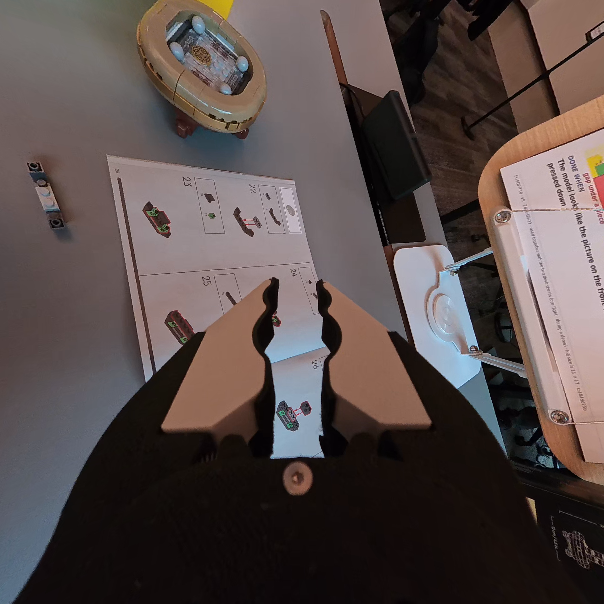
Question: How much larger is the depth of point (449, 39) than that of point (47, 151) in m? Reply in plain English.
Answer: Roughly 2.464 m farther from the camera.

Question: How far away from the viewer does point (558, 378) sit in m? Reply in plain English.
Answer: It's about 0.231 m away.

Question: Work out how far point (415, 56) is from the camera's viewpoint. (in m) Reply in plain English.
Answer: 1.729 m from the camera.

